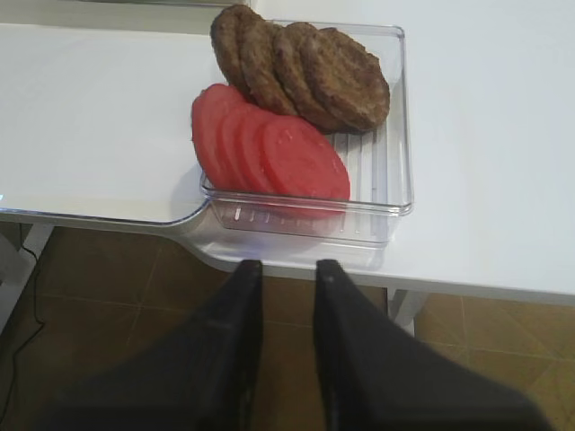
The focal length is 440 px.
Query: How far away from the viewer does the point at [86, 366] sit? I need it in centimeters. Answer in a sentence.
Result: The point at [86, 366] lies at roughly 102.6 cm from the camera.
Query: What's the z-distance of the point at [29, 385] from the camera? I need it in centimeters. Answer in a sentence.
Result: The z-distance from the camera to the point at [29, 385] is 100.9 cm.
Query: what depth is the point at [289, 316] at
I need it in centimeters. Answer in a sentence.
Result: In camera coordinates, the point at [289, 316] has a depth of 108.1 cm.
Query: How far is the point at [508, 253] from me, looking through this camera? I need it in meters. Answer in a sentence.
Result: The estimated depth of the point at [508, 253] from the camera is 0.304 m.
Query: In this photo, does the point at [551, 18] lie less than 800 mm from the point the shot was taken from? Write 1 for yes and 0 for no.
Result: 1
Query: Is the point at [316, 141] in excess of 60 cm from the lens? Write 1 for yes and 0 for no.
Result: 0
